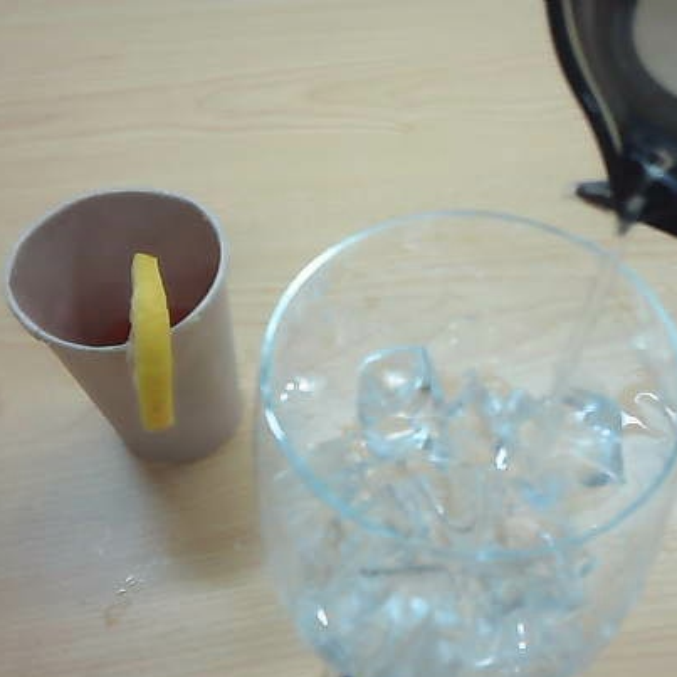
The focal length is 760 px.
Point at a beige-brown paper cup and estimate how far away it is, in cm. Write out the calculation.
Location: (69, 269)
Endpoints: (63, 207), (239, 413)
Apparent size = √((239 - 63)² + (413 - 207)²) = 271 px
True size ≈ 10.2 cm
Distance = focal length × true size / apparent size = 760 × 10.2 / 271 = 28.6 cm
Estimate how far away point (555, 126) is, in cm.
46.6
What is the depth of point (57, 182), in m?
0.419
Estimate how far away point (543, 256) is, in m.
0.405
